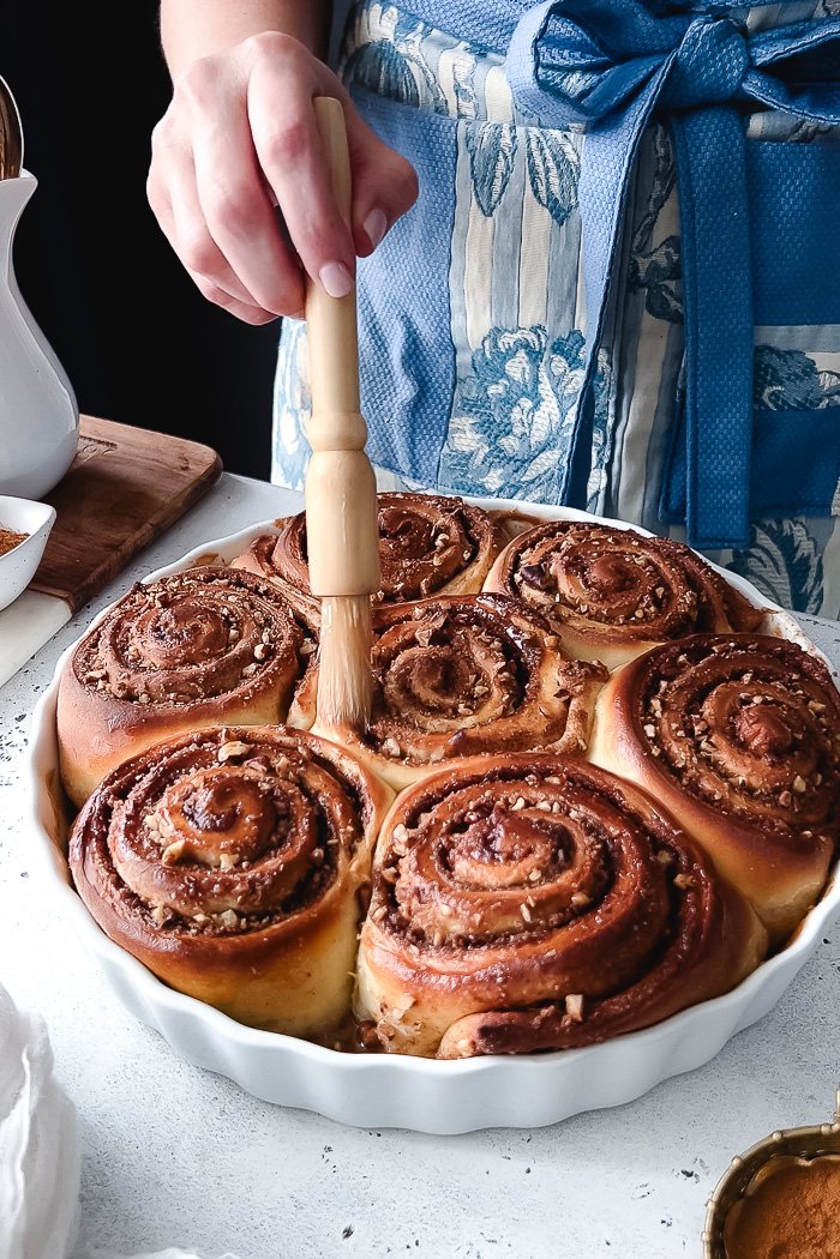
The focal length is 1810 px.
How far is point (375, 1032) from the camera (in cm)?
50.6
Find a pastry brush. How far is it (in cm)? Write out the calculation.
Pixel: (340, 480)
Opposite edges: (330, 97), (346, 722)
Size in pixels = √((346 − 330)² + (722 − 97)²) = 625 px
True size ≈ 18.6 cm
Distance = focal length × true size ÷ size in pixels = 1810 × 18.6 ÷ 625 = 53.9 cm
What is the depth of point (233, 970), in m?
0.50
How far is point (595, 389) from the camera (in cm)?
70.7
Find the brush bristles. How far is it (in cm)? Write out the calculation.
Pixel: (346, 662)
Opposite edges: (341, 726), (347, 596)
Size in pixels = √((347 − 341)² + (726 − 596)²) = 130 px
True size ≈ 4.0 cm
Distance = focal length × true size ÷ size in pixels = 1810 × 4.0 ÷ 130 = 55.7 cm
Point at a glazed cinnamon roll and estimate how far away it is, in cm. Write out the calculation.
Pixel: (539, 913)
Opposite edges: (361, 928), (747, 905)
Size in pixels = √((747 − 361)² + (928 − 905)²) = 387 px
True size ≈ 10.8 cm
Distance = focal length × true size ÷ size in pixels = 1810 × 10.8 ÷ 387 = 50.5 cm
